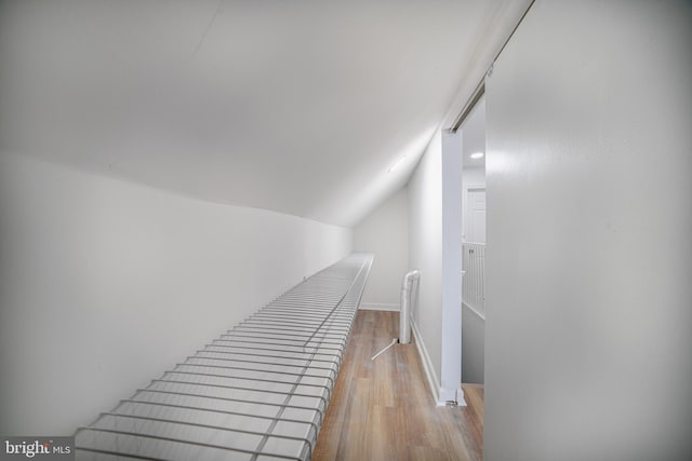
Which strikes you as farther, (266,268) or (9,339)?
(266,268)

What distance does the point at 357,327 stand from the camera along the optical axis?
4230 millimetres

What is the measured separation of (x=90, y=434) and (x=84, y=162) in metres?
0.47

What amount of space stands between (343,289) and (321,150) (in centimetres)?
80

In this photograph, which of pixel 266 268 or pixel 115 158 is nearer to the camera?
pixel 115 158

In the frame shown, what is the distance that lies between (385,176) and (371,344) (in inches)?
81.8

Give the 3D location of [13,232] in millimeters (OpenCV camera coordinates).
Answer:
(-458, 3, 396)

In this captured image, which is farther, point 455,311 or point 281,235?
point 455,311

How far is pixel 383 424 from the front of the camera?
1983 mm

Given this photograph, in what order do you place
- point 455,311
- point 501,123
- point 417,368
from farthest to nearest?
point 417,368 > point 455,311 > point 501,123

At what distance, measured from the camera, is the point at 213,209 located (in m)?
0.91

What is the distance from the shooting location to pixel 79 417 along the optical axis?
19.6 inches

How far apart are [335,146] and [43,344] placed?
0.99 m

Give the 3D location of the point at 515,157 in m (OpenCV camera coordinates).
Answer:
(0.55, -0.24, 0.94)

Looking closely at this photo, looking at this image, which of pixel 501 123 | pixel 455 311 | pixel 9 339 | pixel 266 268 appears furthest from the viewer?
pixel 455 311

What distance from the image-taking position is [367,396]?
235 centimetres

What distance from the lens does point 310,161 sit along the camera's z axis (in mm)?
1149

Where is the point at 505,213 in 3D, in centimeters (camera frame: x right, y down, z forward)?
(56, -6, 102)

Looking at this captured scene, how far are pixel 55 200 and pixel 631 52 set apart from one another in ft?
3.25

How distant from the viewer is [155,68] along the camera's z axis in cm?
44

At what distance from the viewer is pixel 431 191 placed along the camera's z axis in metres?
2.65

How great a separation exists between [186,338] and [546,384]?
954 mm

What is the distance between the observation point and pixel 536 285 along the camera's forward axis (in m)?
0.80
